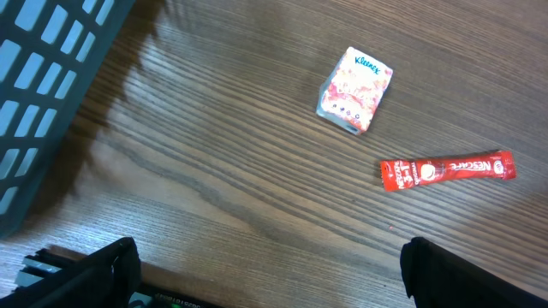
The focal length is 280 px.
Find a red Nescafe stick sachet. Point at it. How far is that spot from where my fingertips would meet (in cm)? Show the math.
Where the fingertips would meet: at (272, 253), depth ≈ 9.5 cm
Red Nescafe stick sachet: at (406, 174), depth ≈ 29.9 cm
Forward = object depth − fingertip depth = 29.9 − 9.5 = 20.4 cm
Right of the fingertips ≈ 14.2 cm
Down from the fingertips ≈ -1.3 cm
Straight-line distance = √(forward² + right² + down²) = √(20.4² + 14.2² + (-1.3)²) = 24.9 cm
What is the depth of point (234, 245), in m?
0.29
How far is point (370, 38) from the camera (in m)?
0.31
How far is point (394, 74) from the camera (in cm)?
31.1
